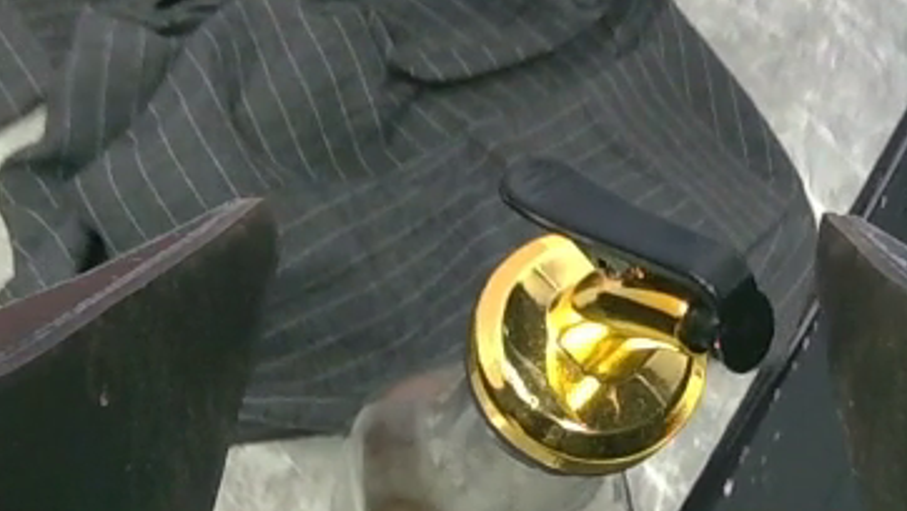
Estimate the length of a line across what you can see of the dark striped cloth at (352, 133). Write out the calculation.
Physical span ~ 32.9 cm
Edge pixels: (13, 240), (690, 27)
Span in pixels = sqrt((690 - 13)**2 + (240 - 27)**2) = 710 px
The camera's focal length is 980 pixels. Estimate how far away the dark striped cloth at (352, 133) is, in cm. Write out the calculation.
Depth = focal length * physical span / span in pixels = 980 * 32.9 / 710 = 45.4 cm
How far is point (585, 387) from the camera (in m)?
0.135
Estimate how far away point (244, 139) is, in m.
0.373
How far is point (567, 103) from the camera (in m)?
0.452
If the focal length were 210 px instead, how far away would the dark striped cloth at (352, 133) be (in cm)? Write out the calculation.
Depth = focal length * physical span / span in pixels = 210 * 32.9 / 710 = 9.7 cm
